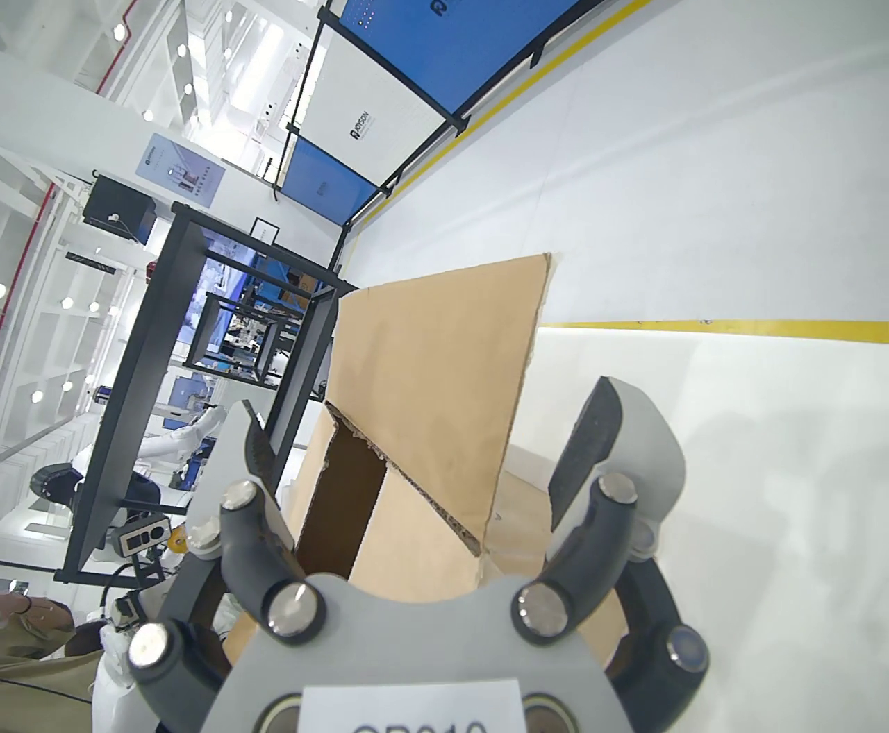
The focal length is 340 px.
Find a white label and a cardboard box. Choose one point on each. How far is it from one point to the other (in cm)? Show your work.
White label: pixel (467, 706), depth ≈ 5.5 cm
Cardboard box: pixel (446, 413), depth ≈ 16.3 cm
Gap across the image ≈ 3.4 cm
Depth gap = 16.3 - 5.5 = 10.8 cm
Total distance = √(gap across the image² + depth gap²) = √(3.4² + 10.8²) = 11.3 cm
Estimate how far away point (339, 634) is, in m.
0.061
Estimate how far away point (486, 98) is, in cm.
232.9
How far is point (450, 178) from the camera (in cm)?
240.3
